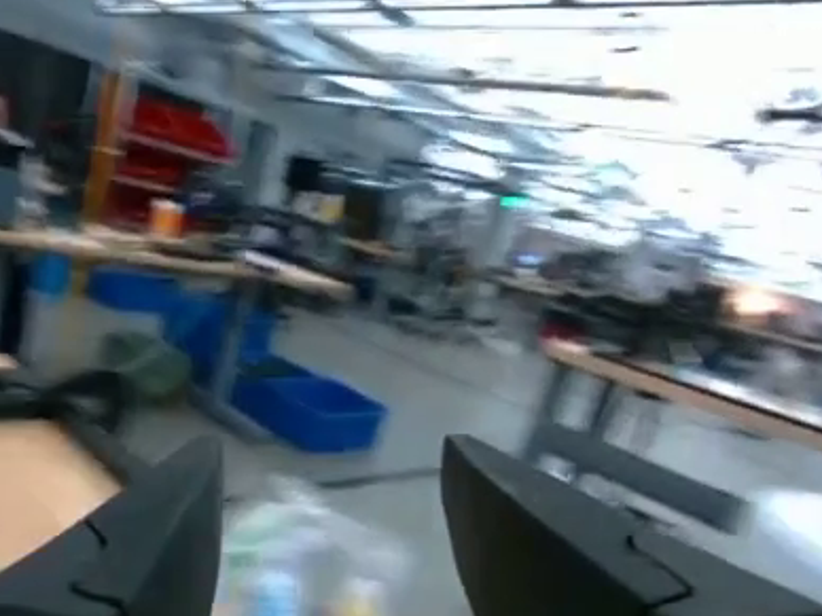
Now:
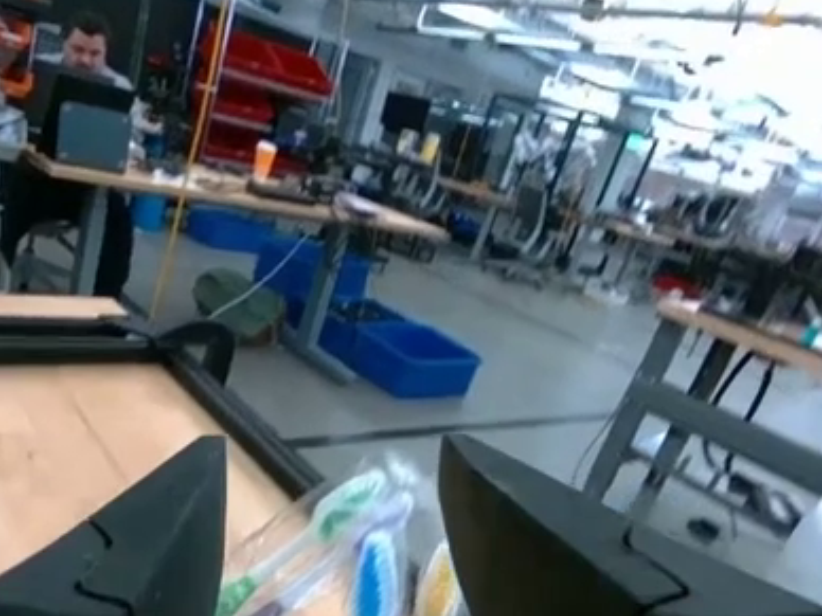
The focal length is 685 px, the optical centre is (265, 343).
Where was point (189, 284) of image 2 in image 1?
[93, 346]
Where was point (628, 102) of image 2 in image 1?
[507, 167]
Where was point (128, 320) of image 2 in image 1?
[13, 373]
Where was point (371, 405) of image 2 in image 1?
[283, 461]
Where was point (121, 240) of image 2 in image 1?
[20, 302]
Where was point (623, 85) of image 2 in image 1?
[502, 151]
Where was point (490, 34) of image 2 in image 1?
[378, 104]
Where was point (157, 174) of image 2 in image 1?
[53, 232]
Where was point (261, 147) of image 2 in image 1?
[159, 206]
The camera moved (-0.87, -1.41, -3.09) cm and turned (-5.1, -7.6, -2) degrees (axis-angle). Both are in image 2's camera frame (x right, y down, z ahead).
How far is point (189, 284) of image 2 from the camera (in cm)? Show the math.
In image 1: (93, 346)
Lens distortion: small
Without the rotation = (93, 346) rotated by (5.1, 7.6, 2) degrees = (188, 281)
Parallax in y = 281 - 284 = -3 px, too small to triangulate
Depth ≈ 351.6 cm
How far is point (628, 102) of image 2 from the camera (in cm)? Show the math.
In image 1: (507, 167)
Lens distortion: small
Without the rotation = (507, 167) rotated by (5.1, 7.6, 2) degrees = (631, 98)
Parallax in y = 98 - 102 = -4 px, too small to triangulate
Depth ≈ 507.3 cm
